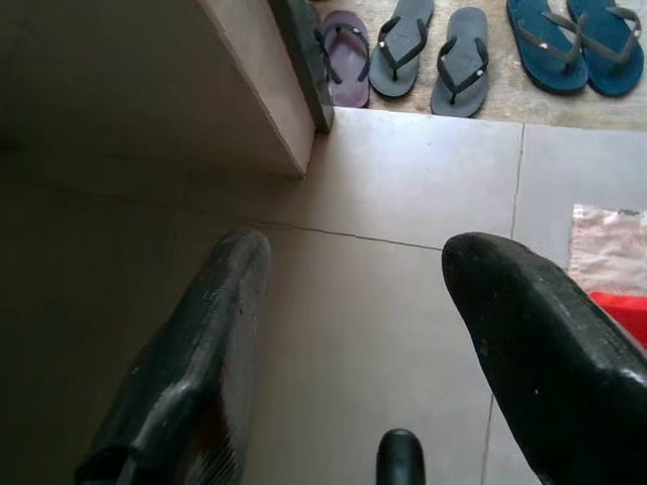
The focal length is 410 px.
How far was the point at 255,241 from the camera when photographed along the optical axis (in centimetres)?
9.2

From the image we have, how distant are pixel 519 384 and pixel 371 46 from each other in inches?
33.91

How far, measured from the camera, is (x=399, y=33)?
2.634 ft

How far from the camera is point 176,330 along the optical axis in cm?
6.3

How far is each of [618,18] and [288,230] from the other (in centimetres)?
69.9

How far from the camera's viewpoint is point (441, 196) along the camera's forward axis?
698 mm

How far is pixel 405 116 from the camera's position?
733 millimetres

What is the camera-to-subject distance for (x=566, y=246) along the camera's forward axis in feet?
2.115

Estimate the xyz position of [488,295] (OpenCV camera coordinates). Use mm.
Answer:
(32, 11, 81)

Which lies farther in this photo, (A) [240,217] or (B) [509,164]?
(A) [240,217]

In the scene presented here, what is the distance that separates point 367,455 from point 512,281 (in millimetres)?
664

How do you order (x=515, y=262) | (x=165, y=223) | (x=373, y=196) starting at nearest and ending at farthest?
(x=515, y=262) < (x=373, y=196) < (x=165, y=223)

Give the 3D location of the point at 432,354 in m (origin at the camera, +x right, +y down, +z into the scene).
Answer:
(0.172, 0.179, 0.657)

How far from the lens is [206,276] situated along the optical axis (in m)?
0.074

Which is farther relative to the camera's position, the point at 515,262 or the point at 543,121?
the point at 543,121

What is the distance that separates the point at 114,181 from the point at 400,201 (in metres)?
0.589

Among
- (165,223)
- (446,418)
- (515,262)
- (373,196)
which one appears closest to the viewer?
(515,262)

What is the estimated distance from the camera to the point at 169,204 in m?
0.825

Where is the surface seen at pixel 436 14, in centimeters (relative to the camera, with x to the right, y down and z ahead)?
(22.3, -45.5, 81.6)

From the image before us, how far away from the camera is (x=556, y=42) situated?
74.1 cm

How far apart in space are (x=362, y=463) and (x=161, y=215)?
0.584m

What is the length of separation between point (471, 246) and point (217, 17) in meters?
0.374

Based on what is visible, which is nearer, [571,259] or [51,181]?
[571,259]
